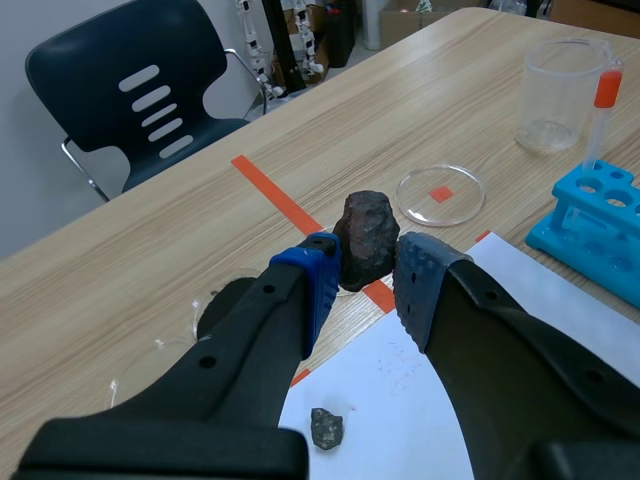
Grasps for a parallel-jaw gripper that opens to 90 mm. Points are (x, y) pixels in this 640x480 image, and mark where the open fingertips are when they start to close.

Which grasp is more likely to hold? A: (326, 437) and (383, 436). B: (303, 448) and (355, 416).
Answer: B

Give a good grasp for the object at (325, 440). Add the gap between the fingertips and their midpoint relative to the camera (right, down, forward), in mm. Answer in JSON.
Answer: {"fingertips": [[301, 452], [356, 411]], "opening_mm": 47, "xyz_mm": [4, 132, 281]}

